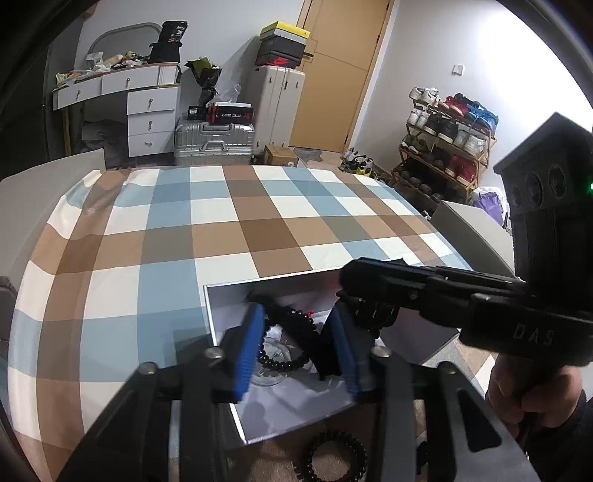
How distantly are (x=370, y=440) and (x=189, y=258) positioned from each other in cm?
24.8

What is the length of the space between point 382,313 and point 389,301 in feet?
0.161

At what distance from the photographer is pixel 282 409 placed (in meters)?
0.140

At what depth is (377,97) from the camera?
186.7 cm

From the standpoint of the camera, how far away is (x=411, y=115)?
1267 millimetres

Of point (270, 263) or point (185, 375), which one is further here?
point (270, 263)

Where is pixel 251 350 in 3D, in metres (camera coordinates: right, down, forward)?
(-0.019, 0.040, 0.088)

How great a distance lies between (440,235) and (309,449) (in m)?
0.470

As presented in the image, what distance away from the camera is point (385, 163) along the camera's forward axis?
6.513 ft

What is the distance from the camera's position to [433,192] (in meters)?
1.350

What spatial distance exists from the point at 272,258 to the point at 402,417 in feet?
0.743

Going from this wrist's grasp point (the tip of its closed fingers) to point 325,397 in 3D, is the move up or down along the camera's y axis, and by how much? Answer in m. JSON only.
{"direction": "down", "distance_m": 0.079}

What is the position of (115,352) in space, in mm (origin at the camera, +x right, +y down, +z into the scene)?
(-152, 82, 131)

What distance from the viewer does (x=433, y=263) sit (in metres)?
0.336

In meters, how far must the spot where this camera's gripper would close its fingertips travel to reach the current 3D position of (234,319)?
0.062

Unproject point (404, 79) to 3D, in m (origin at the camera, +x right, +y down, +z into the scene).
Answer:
(1.006, -1.638, 1.505)

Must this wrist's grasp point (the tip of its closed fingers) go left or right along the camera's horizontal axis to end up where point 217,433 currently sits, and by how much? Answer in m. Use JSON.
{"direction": "left", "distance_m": 0.021}

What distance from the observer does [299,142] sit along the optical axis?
210.3 cm

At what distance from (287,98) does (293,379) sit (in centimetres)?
160.9

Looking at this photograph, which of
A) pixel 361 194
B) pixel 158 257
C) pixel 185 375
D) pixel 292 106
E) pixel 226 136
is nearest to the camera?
pixel 185 375

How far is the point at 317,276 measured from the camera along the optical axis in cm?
17.2

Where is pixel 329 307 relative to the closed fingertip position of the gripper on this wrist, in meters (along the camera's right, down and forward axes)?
(0.031, 0.017, 0.083)

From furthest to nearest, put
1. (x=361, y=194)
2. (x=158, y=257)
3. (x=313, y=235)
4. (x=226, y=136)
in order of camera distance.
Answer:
(x=226, y=136) > (x=361, y=194) > (x=313, y=235) > (x=158, y=257)

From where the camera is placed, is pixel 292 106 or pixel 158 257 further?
pixel 292 106

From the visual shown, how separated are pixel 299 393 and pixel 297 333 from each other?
1.92 inches

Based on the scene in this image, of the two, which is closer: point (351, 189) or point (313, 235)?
point (313, 235)

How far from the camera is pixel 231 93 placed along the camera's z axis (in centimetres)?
124.8
